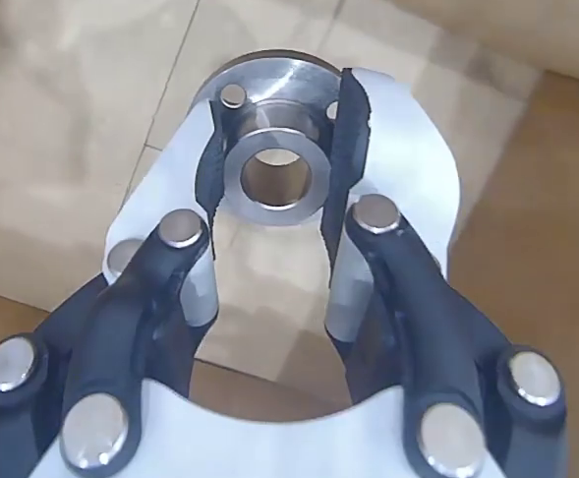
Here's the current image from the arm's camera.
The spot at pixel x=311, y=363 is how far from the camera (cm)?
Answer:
Maybe 29.9 centimeters.
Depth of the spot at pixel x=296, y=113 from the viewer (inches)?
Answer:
Maybe 4.7 inches.
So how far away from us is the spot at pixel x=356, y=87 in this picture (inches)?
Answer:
About 4.3 inches.
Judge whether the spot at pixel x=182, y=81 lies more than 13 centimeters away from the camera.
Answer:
Yes
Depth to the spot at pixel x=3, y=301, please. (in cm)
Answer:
Somewhere near 26.9 centimeters.
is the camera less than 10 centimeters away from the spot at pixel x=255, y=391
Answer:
No
